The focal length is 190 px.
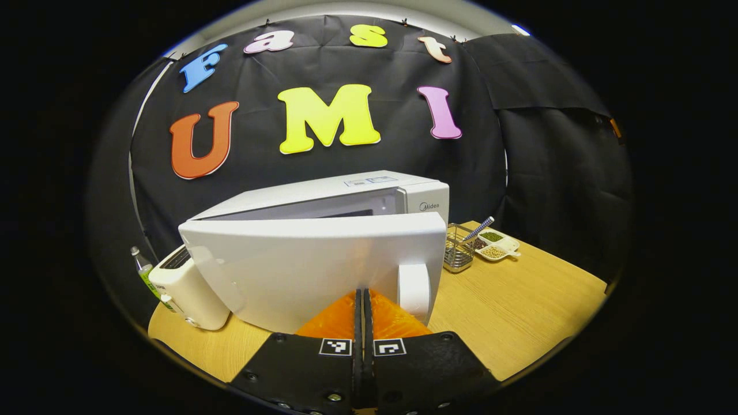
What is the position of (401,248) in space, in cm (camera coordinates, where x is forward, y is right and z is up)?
(12.5, 2.4, -3.0)

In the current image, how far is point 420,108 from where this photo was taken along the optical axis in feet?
2.013

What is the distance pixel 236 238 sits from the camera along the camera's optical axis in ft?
0.418

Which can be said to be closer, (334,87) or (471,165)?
(334,87)

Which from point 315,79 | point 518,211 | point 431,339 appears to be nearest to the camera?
point 431,339

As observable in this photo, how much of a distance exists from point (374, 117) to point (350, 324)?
0.686 m

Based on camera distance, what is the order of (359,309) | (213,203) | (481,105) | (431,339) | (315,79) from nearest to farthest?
(431,339) < (359,309) < (213,203) < (315,79) < (481,105)

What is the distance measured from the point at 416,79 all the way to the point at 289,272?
2.899 feet

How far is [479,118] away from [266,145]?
889mm

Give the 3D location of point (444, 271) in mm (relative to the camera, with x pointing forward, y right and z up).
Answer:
(385, 182, -164)

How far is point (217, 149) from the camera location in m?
0.420

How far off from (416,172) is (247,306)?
0.668 metres

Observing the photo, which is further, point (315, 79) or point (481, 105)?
point (481, 105)

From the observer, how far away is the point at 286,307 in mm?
162

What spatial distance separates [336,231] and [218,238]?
12.0 centimetres

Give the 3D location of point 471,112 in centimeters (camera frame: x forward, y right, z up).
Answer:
(62.9, 47.5, 50.5)

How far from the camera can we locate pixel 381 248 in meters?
0.125

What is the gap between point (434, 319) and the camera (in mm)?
253

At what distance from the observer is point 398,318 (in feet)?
0.305

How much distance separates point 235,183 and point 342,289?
54.3 centimetres

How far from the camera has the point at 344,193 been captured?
232 millimetres

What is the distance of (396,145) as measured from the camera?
628mm

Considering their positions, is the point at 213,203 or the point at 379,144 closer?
the point at 213,203
